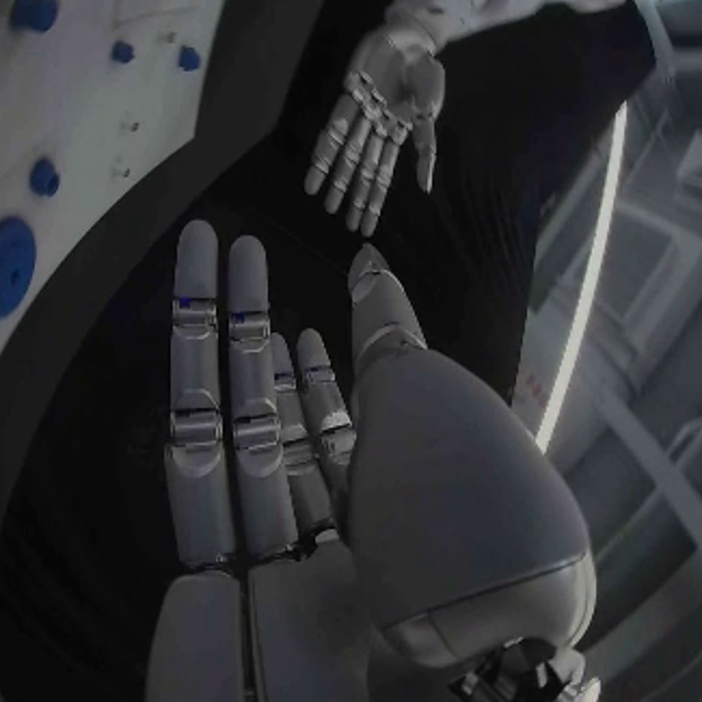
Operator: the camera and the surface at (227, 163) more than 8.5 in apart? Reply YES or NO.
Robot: YES
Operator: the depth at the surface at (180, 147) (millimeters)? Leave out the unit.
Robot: 317
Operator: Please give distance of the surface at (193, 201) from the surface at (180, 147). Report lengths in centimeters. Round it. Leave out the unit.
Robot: 13
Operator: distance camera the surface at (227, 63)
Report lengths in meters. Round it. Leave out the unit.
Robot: 0.31
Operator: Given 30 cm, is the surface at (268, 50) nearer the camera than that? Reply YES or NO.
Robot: NO
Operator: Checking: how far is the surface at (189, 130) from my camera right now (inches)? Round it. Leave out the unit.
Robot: 12
